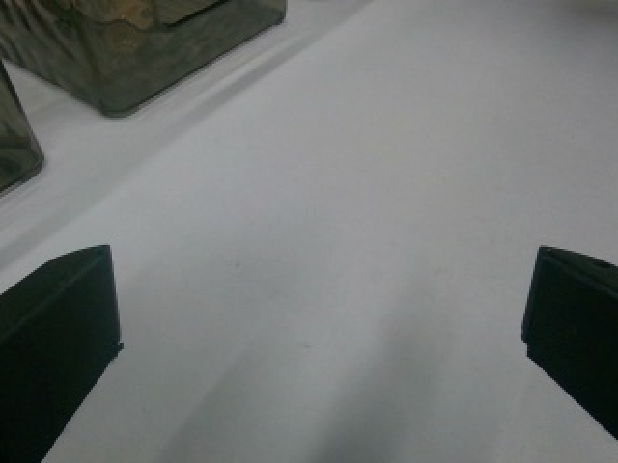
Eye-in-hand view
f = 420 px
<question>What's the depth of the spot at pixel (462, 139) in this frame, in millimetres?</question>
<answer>223</answer>
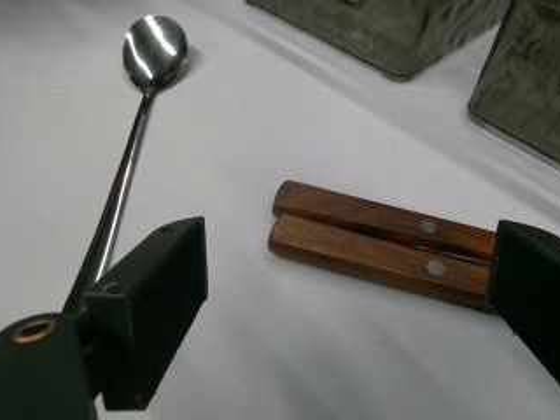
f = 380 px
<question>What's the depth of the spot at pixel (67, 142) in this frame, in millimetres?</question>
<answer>194</answer>
